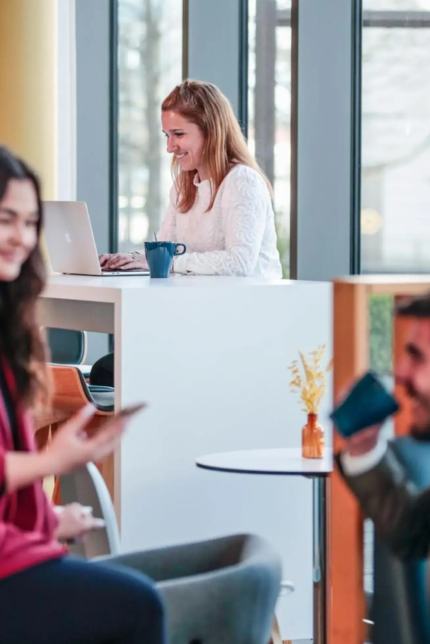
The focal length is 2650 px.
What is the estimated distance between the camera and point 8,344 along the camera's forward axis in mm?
4282

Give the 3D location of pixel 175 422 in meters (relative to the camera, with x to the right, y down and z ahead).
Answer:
(-0.10, 0.25, 6.66)

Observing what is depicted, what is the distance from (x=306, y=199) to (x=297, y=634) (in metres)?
4.83

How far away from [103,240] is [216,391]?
634 centimetres

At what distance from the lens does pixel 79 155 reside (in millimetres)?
13079

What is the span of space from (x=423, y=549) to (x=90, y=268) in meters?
4.27

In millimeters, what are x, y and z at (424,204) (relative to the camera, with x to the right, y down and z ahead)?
(870, -489, 11052)

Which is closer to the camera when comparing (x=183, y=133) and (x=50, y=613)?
(x=50, y=613)

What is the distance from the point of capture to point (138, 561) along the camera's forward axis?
177 inches

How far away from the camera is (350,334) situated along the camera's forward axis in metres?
3.89

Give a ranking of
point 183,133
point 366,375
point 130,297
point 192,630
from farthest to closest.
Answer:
point 183,133
point 130,297
point 192,630
point 366,375

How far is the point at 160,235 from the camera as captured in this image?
28.0ft

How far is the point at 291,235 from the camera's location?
12.1 metres

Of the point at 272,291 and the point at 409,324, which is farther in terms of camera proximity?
the point at 272,291

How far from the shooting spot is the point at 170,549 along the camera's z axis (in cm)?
458

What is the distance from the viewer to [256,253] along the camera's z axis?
7.86 metres

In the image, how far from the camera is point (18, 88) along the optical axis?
40.9 feet

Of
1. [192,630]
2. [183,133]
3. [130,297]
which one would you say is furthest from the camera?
[183,133]

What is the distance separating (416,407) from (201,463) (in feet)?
8.78

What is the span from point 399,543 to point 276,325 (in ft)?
10.8

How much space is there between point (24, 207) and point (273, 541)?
10.1ft

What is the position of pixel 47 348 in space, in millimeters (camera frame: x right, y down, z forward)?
(-279, 43, 4407)
